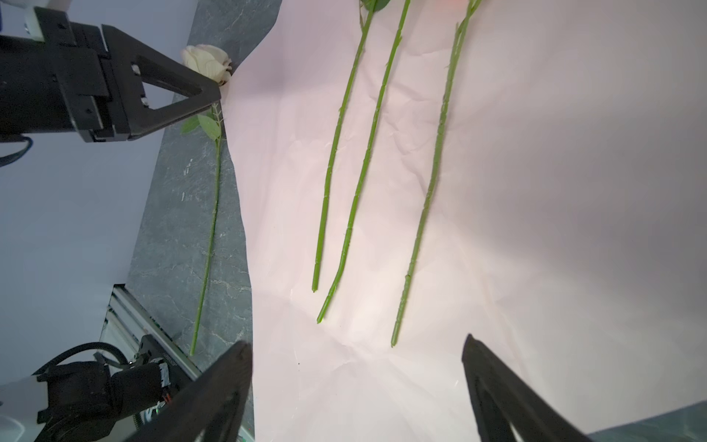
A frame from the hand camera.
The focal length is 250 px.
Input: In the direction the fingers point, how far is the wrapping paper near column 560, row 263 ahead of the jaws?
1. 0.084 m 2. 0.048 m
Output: 1
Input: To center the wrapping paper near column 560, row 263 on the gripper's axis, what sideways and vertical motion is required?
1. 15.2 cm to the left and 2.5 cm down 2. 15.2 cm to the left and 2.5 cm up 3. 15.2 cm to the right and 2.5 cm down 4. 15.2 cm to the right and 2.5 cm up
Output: 3
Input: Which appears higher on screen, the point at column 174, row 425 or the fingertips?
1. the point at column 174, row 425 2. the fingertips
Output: 2
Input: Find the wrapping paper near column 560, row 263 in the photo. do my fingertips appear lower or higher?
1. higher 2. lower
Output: 2
